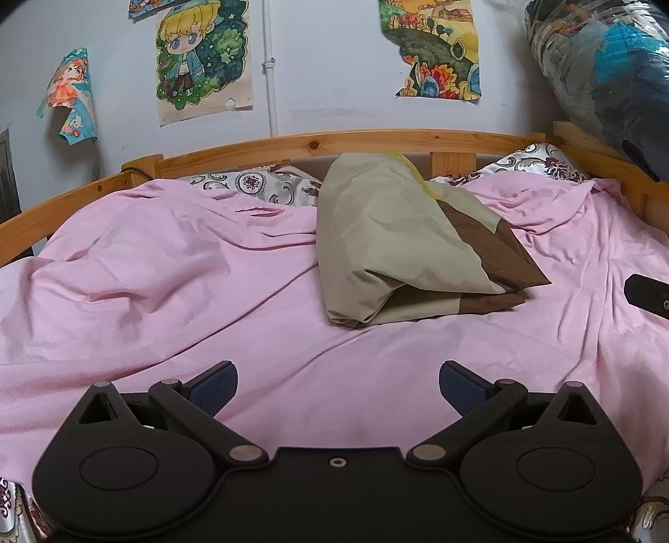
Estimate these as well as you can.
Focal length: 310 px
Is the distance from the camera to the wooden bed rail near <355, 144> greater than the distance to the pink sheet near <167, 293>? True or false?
True.
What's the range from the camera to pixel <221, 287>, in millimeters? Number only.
397
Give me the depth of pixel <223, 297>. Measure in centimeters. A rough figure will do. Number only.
38
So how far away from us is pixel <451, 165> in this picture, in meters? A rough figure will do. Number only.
0.67
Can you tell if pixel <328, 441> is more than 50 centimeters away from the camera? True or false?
False.
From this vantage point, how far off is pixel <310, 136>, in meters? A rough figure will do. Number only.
0.63
